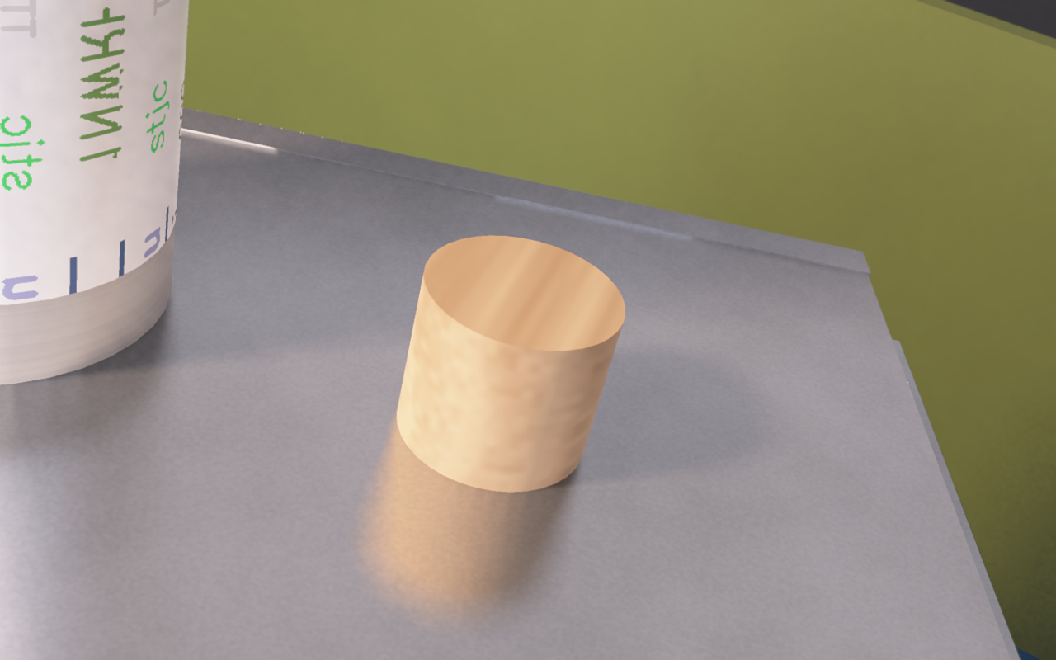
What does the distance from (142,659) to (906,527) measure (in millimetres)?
125

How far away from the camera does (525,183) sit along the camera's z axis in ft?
0.925

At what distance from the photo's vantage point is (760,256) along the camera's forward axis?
0.277 m

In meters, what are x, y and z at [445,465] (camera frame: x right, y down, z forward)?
(-0.013, 0.021, 0.192)

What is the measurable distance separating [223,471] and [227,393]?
19 mm

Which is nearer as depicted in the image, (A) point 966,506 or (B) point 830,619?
(B) point 830,619

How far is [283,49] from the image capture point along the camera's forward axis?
0.879 m

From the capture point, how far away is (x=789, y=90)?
724 mm

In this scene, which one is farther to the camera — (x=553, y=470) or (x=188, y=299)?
(x=188, y=299)

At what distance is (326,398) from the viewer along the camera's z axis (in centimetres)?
20.3

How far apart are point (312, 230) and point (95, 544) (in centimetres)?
9.5

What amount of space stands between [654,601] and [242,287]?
0.097m

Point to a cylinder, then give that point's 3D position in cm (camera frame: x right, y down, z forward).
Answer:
(507, 361), at (-0.3, 0.5, 17.9)

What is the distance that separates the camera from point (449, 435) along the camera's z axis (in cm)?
18.9

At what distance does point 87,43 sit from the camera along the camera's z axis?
0.166 metres

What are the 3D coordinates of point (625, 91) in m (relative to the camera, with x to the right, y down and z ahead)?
(0.062, -0.151, 0.772)

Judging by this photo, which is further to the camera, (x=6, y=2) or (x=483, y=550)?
(x=483, y=550)

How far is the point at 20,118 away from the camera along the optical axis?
166mm
